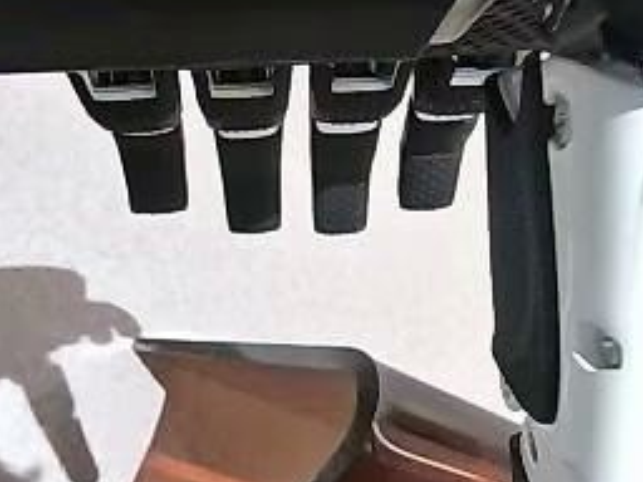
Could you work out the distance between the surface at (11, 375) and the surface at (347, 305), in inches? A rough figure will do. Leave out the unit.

11

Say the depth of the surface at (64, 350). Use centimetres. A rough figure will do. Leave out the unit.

57

